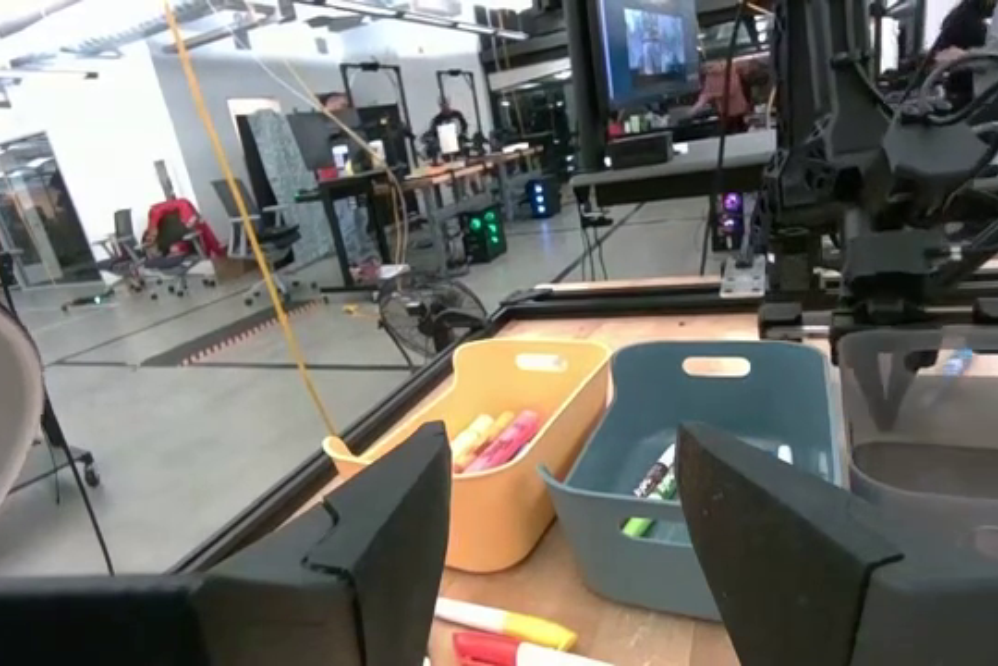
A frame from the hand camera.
Prompt: Give the end-effector-frame move to the grey bin at (969, 470), all three parts. [cm]
Response: Right 28.1 centimeters / down 14.9 centimeters / forward 22.6 centimeters

Prompt: Is the teal bin at (740, 407) on the left or right of the gripper as seen in the photo?
Response: Right

Prompt: how far ahead of the gripper tips is the teal bin at (740, 407) along its axis
[cm]
Response: Roughly 31.5 centimeters

